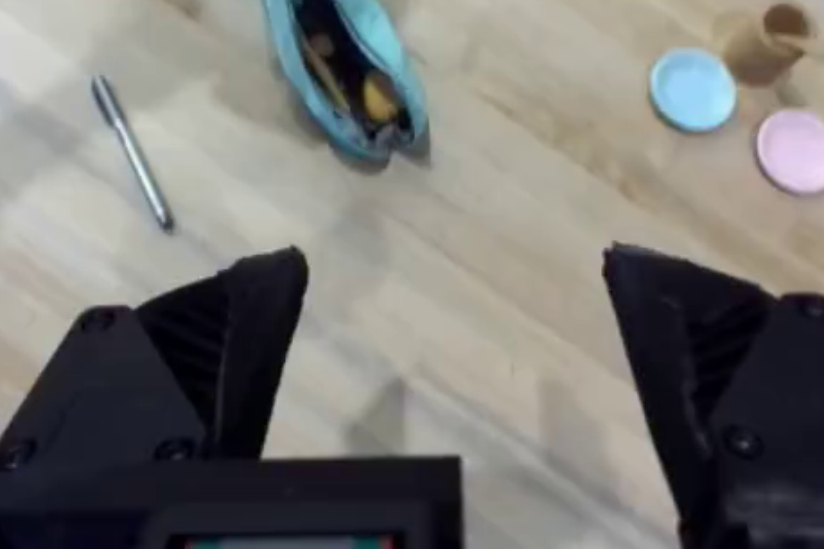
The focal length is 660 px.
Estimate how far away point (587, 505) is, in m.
0.504
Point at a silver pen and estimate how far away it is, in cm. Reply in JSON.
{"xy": [103, 90], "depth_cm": 54.3}
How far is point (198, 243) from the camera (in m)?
0.528
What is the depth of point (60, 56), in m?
0.557
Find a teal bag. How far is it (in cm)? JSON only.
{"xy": [345, 65], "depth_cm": 54.8}
